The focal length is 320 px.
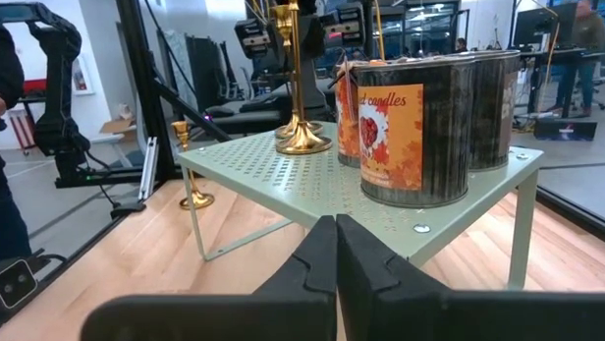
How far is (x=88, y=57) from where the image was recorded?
3236 millimetres

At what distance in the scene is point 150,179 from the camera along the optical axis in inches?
27.47

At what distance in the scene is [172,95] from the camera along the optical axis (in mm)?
722

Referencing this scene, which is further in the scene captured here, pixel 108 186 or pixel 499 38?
pixel 499 38

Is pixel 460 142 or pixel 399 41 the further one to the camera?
pixel 399 41

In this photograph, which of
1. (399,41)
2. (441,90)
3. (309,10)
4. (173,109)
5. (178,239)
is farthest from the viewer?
(399,41)

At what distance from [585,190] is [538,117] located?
116.6cm

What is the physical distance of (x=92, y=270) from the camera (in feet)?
1.44

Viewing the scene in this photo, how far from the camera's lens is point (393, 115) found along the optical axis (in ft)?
0.56

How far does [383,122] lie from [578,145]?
4.06m

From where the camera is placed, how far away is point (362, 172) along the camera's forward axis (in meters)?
0.21

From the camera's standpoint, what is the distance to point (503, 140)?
0.24m

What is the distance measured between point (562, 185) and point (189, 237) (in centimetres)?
292.6

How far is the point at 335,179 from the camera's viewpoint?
26.3 cm

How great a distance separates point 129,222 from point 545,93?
4014mm

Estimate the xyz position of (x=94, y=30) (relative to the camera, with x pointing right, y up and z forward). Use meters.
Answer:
(-2.092, 1.405, 3.230)

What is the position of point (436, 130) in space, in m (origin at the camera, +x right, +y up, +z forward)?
(0.072, 0.021, 0.169)

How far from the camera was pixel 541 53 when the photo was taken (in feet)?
10.28

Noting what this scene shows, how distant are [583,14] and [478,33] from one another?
879mm

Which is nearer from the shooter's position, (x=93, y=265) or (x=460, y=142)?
(x=460, y=142)

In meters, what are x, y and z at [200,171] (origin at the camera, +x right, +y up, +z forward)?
(-0.107, -0.001, 0.338)

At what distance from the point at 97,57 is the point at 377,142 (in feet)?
12.92

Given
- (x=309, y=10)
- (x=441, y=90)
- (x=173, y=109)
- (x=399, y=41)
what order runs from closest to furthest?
(x=441, y=90) < (x=309, y=10) < (x=173, y=109) < (x=399, y=41)
